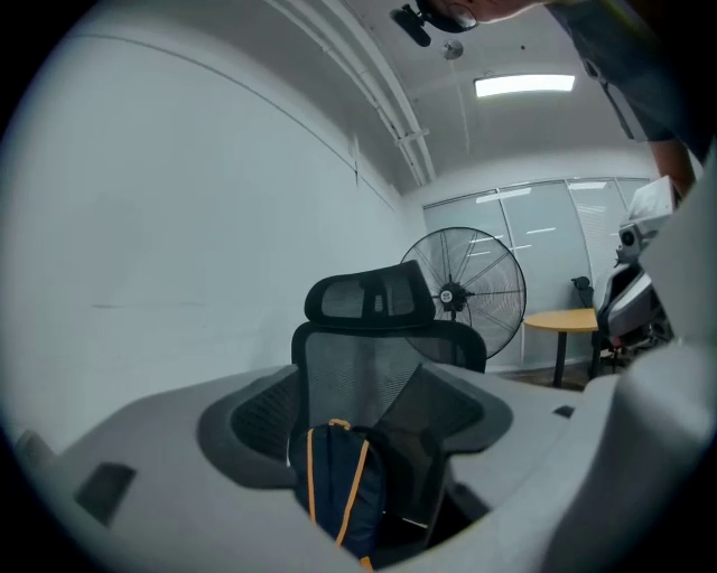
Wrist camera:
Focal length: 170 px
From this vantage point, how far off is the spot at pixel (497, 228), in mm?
Depth: 1771 mm.
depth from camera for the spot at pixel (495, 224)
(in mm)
1782 mm.
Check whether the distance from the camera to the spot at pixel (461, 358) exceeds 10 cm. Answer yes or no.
Yes
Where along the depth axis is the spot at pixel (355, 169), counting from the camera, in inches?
Close to 49.6 in.
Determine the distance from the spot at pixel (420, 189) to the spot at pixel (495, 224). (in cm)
That's roughly 118.2 cm.
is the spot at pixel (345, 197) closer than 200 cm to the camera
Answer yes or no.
Yes
